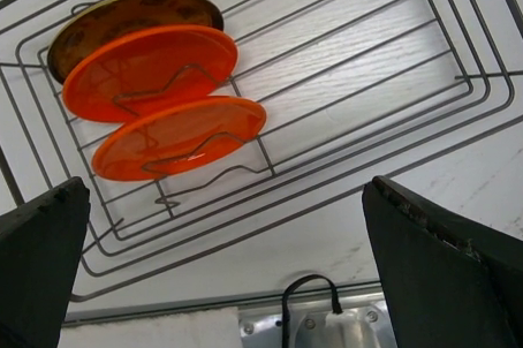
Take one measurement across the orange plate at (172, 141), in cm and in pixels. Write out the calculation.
True size ≈ 14.5 cm
Edge pixels: (94, 169), (264, 109)
Size in the image = √((264 − 94)² + (169 − 109)²) = 180 px
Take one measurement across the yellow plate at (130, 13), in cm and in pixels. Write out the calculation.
True size ≈ 13.2 cm
Edge pixels: (48, 53), (208, 0)
Size in the image = √((208 − 48)² + (53 − 0)²) = 169 px
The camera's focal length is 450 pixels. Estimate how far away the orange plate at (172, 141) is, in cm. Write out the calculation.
Distance = focal length × true size / size in the image = 450 × 14.5 / 180 = 36.2 cm
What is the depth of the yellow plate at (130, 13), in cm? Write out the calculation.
Distance = focal length × true size / size in the image = 450 × 13.2 / 169 = 35.1 cm
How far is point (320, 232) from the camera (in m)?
0.439
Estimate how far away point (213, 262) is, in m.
0.458
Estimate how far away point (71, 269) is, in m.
0.132
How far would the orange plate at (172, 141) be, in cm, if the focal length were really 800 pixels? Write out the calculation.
Distance = focal length × true size / size in the image = 800 × 14.5 / 180 = 64.4 cm
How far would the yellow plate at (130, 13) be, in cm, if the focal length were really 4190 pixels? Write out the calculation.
Distance = focal length × true size / size in the image = 4190 × 13.2 / 169 = 327.3 cm
